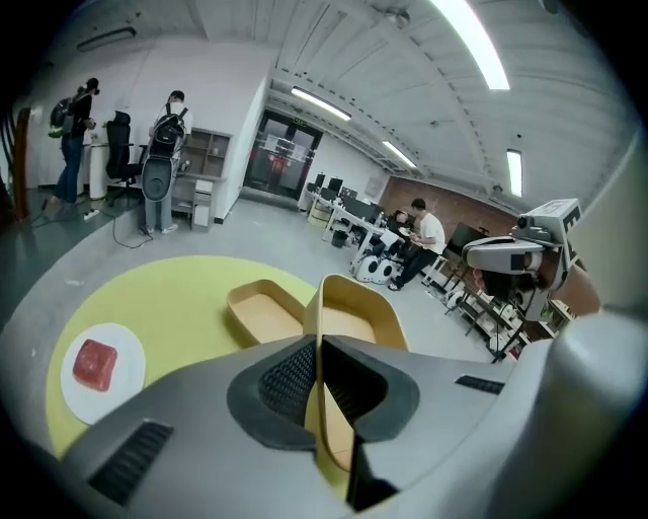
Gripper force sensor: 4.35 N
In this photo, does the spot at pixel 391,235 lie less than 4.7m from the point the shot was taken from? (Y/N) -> Y
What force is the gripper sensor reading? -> 4.35 N
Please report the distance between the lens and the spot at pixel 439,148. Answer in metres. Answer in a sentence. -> Looking through the camera, the spot at pixel 439,148 is about 2.37m away.
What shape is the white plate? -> Round
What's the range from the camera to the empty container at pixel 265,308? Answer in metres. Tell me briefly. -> The depth at the empty container at pixel 265,308 is 0.30m.
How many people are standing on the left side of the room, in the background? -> There are two people standing there.
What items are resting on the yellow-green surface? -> A white plate with a reddish item, and tan containers
